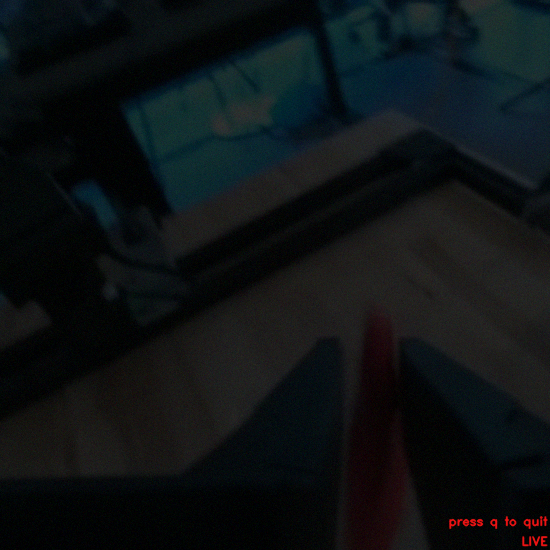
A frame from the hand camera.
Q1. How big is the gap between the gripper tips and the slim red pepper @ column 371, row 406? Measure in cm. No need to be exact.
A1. about 1 cm

